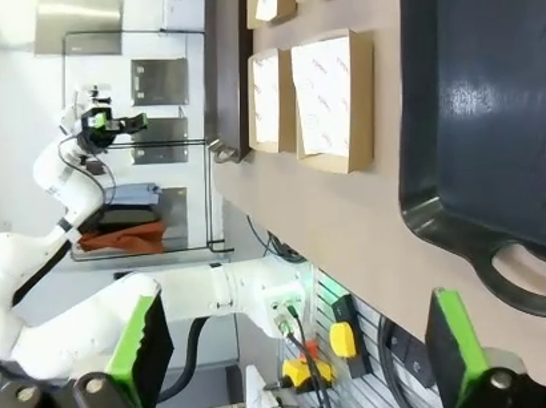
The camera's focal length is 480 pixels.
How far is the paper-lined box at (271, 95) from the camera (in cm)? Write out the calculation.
True size ~ 14.3 cm
Opposite edges: (270, 51), (273, 152)
Apparent size = sqrt((273 - 270)**2 + (152 - 51)**2) = 101 px
Distance from the camera = focal length * true size / apparent size = 480 * 14.3 / 101 = 68.0 cm
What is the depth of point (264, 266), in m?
1.014
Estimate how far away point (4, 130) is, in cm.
355.1
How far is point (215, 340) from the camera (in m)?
4.382
